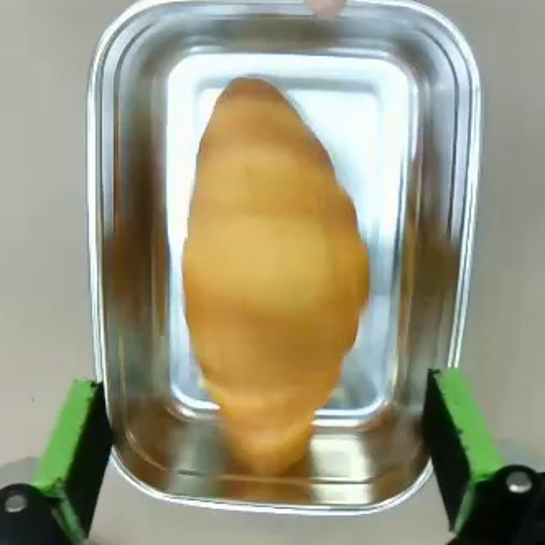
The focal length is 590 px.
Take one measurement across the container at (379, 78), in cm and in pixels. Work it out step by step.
Physical size ≈ 12.8 cm
Edge pixels: (90, 246), (470, 259)
Apparent size = √((470 - 90)² + (259 - 246)²) = 380 px
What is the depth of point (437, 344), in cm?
20.8
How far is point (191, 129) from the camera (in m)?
0.24
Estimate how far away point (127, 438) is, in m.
0.22
